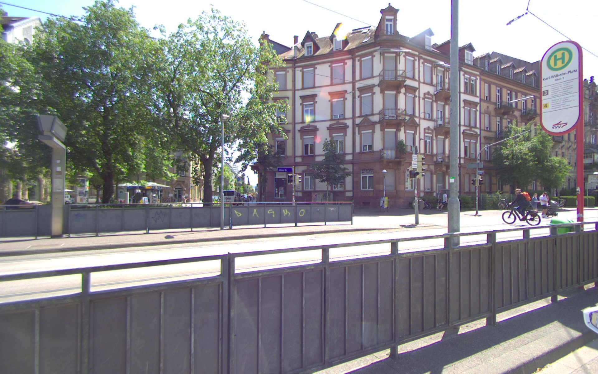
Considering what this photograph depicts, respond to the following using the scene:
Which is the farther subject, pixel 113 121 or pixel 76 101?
pixel 76 101

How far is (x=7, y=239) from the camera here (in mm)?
8359

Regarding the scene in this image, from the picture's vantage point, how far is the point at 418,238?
33.1ft

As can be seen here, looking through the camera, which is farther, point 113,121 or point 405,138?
point 405,138

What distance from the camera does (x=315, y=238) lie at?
9.80 metres

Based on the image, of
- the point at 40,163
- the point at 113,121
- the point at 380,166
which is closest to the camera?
the point at 113,121

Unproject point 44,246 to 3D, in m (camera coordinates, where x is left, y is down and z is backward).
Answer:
(6.28, 1.34, -7.50)

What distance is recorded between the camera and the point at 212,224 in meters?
11.4

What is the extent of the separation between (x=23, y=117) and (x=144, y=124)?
608cm

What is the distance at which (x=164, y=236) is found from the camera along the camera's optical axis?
30.0ft

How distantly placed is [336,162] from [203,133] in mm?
13848

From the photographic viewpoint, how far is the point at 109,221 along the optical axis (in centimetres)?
981

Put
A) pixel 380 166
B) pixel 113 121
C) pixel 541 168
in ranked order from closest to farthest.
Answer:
pixel 113 121
pixel 380 166
pixel 541 168

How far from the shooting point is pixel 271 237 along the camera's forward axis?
10.1m

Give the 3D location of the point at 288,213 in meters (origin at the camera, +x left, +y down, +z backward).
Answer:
(0.55, 1.00, -13.01)

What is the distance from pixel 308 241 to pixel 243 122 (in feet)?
29.6

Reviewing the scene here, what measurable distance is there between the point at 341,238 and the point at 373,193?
2130 centimetres

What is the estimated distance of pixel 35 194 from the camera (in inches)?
1402

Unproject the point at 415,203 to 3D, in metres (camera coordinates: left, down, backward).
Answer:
(-5.70, 0.70, -15.27)

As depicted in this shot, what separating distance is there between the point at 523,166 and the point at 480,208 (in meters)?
8.79

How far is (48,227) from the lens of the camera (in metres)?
9.08

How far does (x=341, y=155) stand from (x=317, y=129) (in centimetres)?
397
